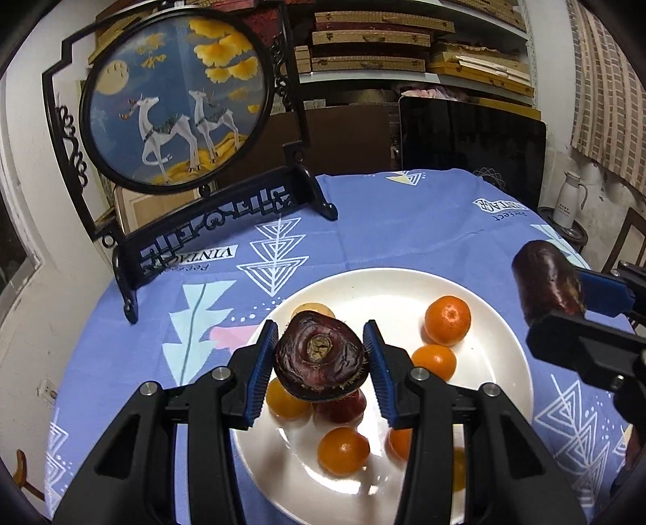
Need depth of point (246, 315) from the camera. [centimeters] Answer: ~27.7 centimeters.
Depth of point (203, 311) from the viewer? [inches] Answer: ~11.2 inches.
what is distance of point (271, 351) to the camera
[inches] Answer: ~4.1 inches.
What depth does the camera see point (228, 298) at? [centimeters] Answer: ~30.1 centimeters.
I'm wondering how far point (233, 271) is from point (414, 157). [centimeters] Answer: ~98.0 centimeters.
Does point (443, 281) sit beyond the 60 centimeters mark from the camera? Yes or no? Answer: No.
